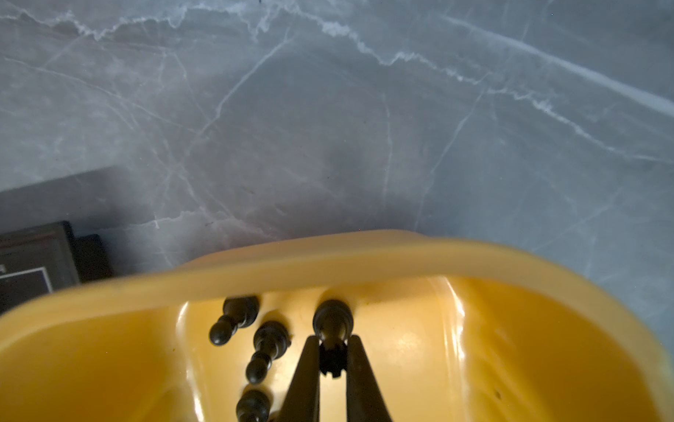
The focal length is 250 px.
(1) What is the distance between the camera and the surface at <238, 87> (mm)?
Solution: 104 mm
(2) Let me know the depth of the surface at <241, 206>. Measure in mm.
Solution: 111 mm
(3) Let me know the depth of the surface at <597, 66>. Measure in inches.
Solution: 3.9 in
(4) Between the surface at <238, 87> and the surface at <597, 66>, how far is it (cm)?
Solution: 14.5 cm
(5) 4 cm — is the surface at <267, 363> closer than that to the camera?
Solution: no
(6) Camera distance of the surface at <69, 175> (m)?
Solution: 0.111 m
